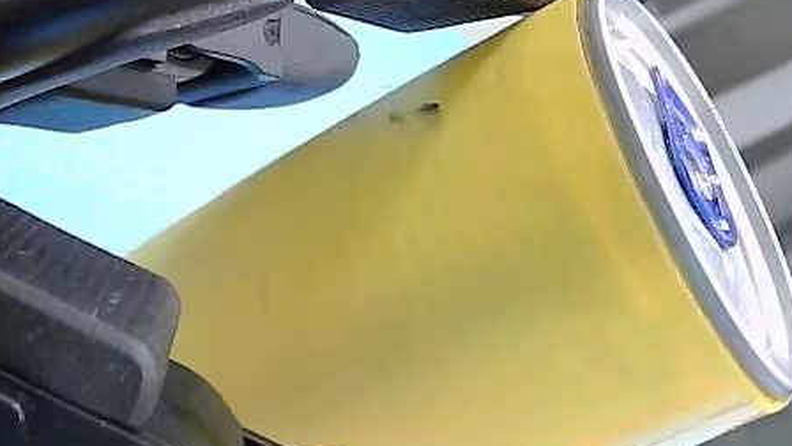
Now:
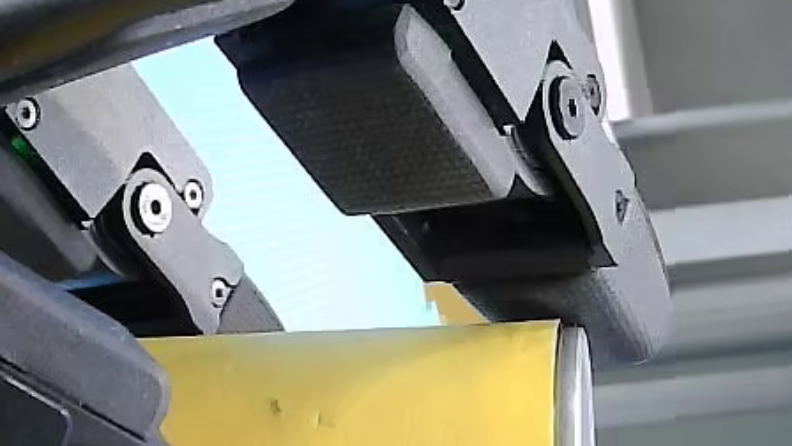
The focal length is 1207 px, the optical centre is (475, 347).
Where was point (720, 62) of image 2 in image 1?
out of view
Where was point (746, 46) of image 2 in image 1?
out of view
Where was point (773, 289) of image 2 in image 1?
out of view
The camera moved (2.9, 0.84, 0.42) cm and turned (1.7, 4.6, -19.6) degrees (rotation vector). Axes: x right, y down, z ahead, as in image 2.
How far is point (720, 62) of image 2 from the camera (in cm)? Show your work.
In image 1: out of view, so can't triangulate
Estimated depth ≈ 238.8 cm
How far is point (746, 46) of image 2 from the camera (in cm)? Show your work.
In image 1: out of view, so can't triangulate
Estimated depth ≈ 236.3 cm
